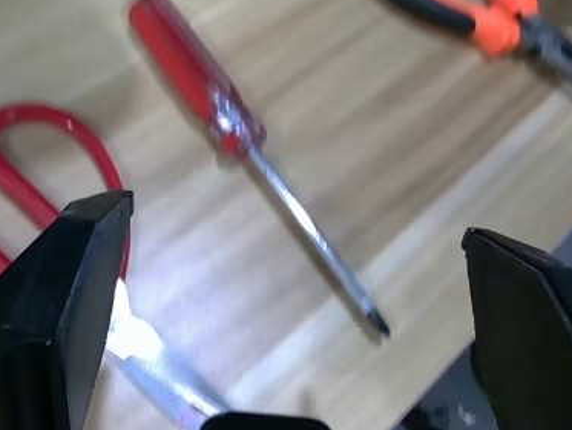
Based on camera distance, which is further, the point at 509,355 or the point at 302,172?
the point at 302,172

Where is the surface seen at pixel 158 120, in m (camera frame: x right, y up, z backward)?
(-0.058, 0.043, -0.272)

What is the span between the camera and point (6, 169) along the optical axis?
23.7 cm

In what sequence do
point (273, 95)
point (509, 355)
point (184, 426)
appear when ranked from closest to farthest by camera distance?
1. point (509, 355)
2. point (184, 426)
3. point (273, 95)

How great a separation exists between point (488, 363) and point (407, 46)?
0.23m

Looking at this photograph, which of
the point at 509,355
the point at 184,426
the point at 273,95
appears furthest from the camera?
the point at 273,95

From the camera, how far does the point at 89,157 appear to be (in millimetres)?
259

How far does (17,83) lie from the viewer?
0.881 ft

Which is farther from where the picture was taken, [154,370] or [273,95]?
[273,95]

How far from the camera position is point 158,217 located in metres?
0.26

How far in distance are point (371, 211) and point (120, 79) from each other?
13.1 cm

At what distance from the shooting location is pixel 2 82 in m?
0.27

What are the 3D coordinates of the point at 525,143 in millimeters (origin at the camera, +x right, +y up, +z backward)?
(117, 35, -298)

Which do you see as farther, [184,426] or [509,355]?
[184,426]

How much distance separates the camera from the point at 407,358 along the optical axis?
248 mm

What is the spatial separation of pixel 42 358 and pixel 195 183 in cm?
18.9

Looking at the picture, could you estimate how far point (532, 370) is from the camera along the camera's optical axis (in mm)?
99

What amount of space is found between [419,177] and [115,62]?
15.2 cm

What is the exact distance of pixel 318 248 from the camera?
0.26 m

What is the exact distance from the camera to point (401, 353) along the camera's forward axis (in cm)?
24.8

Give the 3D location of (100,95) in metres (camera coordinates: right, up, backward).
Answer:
(-0.086, 0.054, -0.273)

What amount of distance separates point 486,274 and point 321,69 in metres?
0.20

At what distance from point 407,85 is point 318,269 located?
0.11 meters
